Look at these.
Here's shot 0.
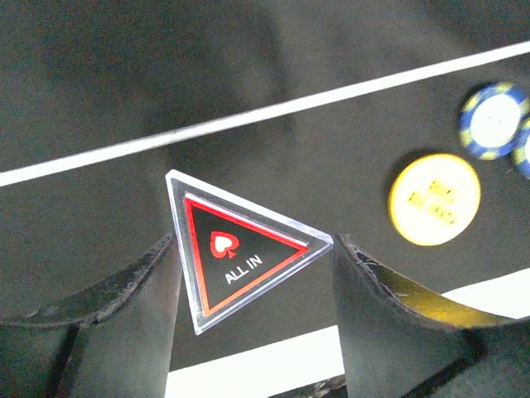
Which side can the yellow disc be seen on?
right
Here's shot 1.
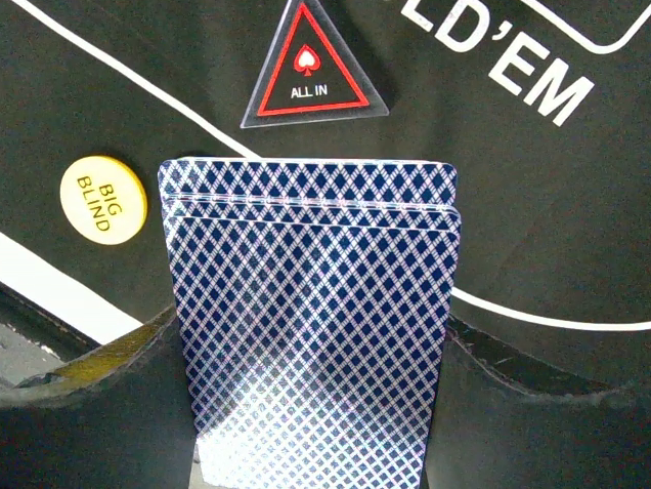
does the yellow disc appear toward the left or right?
left
